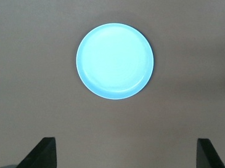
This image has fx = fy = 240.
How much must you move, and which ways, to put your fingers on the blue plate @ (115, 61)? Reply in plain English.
For the tool tip to get to the blue plate @ (115, 61), move it 5.4 cm to the left, 2.6 cm up and 43.0 cm forward.
